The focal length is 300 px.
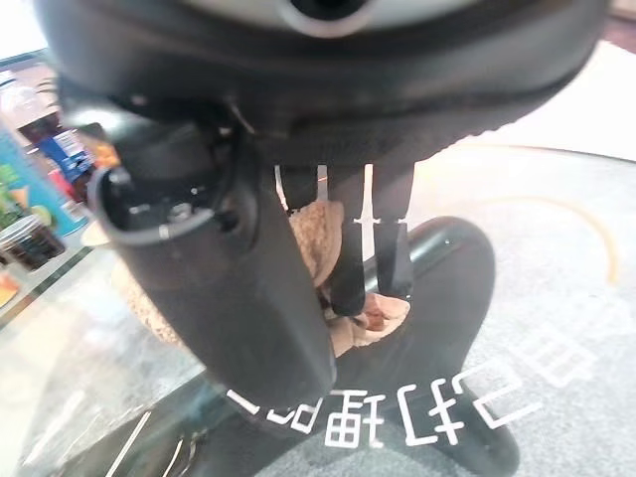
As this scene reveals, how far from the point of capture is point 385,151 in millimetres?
67

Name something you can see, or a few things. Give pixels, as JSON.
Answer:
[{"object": "cloth", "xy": [315, 231]}]

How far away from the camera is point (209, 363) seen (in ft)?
0.260

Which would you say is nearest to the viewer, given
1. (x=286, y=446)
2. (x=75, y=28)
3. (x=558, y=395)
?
(x=75, y=28)

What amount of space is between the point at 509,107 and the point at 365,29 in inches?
1.27

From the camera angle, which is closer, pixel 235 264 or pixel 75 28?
pixel 75 28

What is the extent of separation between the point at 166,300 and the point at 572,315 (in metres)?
0.170

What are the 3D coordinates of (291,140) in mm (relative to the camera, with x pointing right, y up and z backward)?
(-5, 22, -62)

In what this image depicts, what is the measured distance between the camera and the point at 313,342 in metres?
0.085

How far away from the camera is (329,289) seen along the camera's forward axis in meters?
0.114

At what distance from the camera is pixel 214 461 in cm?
14.8

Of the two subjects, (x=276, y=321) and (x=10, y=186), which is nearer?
(x=276, y=321)

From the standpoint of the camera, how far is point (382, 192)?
99 mm

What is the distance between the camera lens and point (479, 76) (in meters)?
0.050

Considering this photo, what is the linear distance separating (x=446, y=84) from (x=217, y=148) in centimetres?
4.2

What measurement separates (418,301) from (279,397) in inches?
4.20

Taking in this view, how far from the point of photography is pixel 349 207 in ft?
0.346

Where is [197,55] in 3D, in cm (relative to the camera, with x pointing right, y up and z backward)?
(-1.8, 2.9, -4.5)
